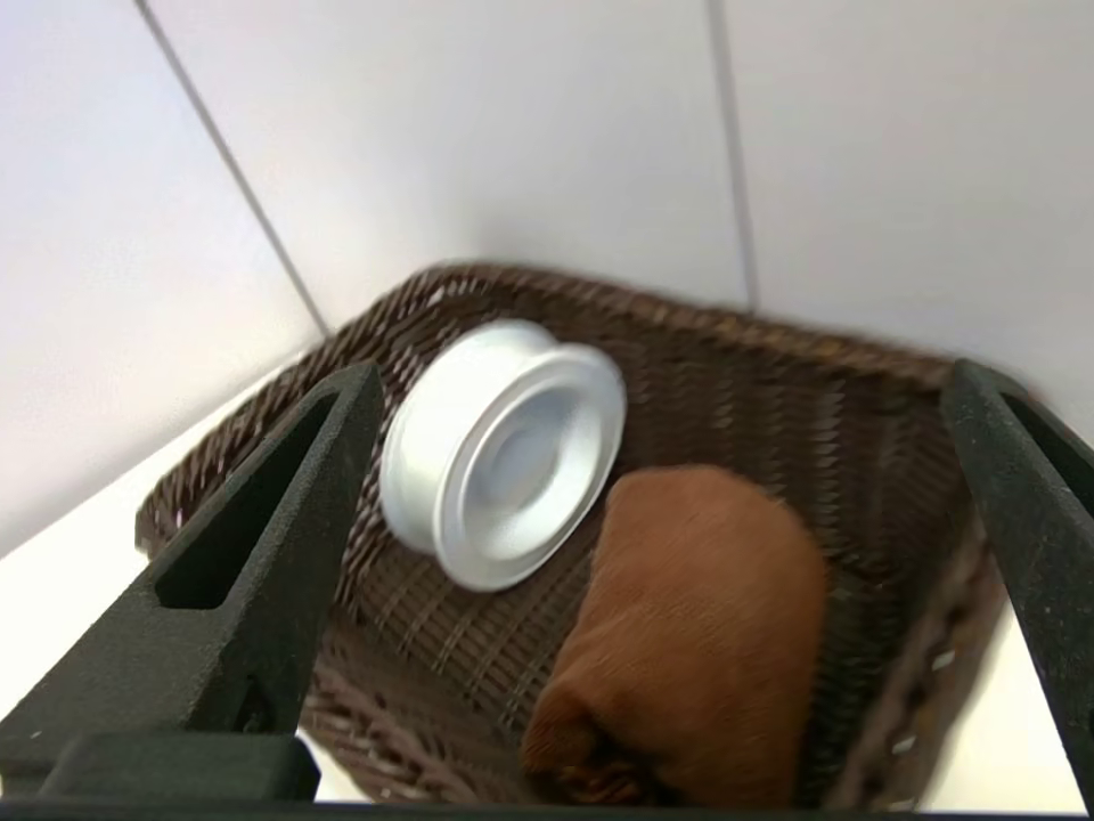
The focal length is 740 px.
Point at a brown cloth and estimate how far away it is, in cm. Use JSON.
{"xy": [678, 691], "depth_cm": 20.5}
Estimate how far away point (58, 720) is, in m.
0.060
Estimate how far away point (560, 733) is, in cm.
20.7
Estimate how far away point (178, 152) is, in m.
0.486
